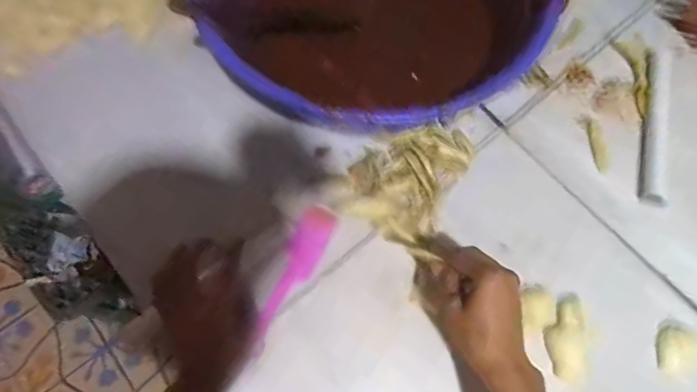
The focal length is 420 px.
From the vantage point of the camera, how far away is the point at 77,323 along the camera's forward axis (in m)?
1.35

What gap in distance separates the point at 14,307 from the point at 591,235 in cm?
173.8

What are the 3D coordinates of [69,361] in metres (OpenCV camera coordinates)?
(-0.900, 0.534, 1.363)

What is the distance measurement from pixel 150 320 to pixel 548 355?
0.45m

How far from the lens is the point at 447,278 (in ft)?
1.36

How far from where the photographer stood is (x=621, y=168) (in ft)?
1.84

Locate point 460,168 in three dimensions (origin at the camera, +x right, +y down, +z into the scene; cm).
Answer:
(14.6, -3.6, 54.8)

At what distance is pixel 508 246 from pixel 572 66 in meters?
0.29

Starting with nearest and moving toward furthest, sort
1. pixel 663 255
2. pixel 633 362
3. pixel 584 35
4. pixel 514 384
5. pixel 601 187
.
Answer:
1. pixel 514 384
2. pixel 633 362
3. pixel 601 187
4. pixel 584 35
5. pixel 663 255

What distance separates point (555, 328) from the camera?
48.9 cm

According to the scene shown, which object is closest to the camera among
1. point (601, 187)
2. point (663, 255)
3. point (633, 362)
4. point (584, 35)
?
point (633, 362)

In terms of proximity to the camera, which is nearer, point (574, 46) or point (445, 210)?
point (445, 210)

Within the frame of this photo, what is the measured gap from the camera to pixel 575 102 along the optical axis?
59.7 centimetres

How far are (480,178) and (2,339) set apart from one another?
1673 mm

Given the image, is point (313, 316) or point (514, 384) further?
point (313, 316)

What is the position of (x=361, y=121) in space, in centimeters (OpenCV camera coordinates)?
(1.8, -9.9, 55.5)

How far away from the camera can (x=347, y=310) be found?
0.49 metres

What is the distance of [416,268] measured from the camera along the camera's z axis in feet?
1.65

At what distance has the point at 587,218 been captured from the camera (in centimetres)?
51.3

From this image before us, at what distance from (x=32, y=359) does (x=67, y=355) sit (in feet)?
0.42

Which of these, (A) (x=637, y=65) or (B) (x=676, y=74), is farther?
(B) (x=676, y=74)

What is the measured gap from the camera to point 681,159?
0.75 m

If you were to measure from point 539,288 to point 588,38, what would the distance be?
0.39m
